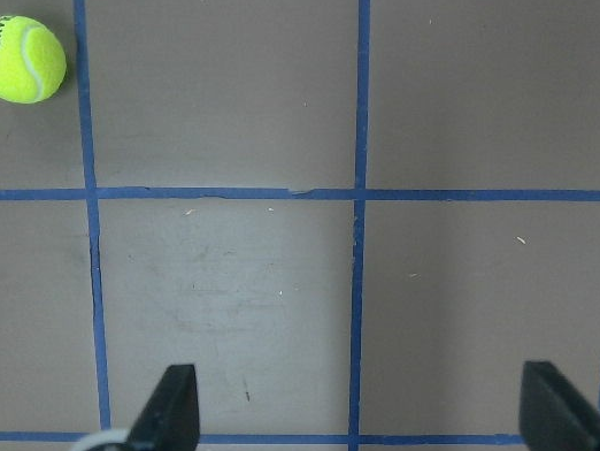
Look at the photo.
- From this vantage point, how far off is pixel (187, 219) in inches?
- 19.2 in.
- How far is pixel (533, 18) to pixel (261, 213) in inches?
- 11.2 in.
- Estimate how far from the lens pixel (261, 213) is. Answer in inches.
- 19.1 in.
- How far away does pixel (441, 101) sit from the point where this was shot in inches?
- 18.3 in.
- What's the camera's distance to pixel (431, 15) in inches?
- 17.9 in.
